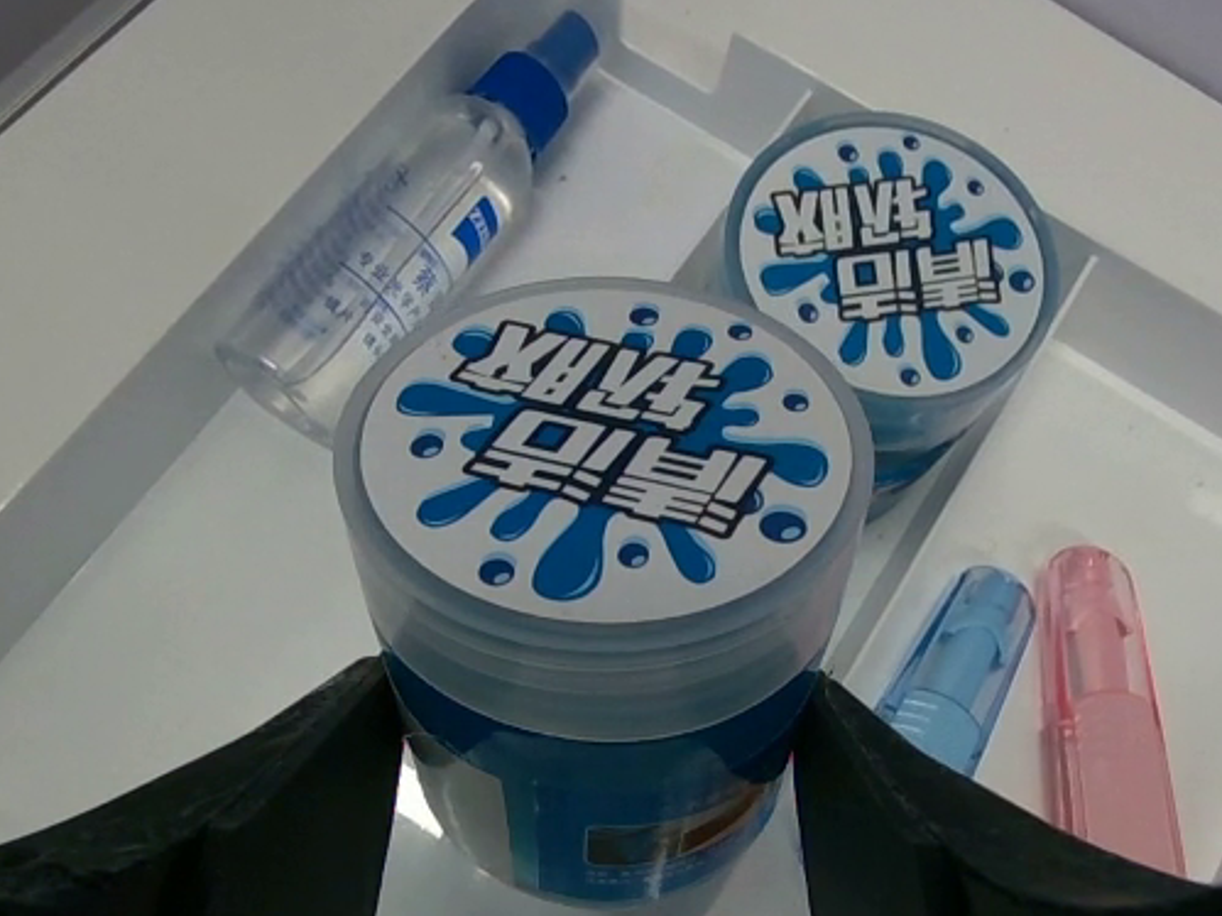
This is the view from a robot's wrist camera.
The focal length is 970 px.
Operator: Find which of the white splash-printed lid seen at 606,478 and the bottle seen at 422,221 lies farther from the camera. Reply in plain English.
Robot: When the white splash-printed lid seen at 606,478 and the bottle seen at 422,221 are compared by camera distance, the farther is the bottle.
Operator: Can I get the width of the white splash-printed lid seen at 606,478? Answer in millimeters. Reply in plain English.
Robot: The white splash-printed lid seen at 606,478 measures 58 millimeters across.
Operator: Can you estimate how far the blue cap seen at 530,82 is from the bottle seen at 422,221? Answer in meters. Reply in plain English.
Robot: In the real scene, the bottle seen at 422,221 and the blue cap seen at 530,82 are separated by 0.048 meters, point to point.
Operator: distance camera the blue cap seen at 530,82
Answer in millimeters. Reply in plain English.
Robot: The camera is separated from the blue cap seen at 530,82 by 237 millimeters.
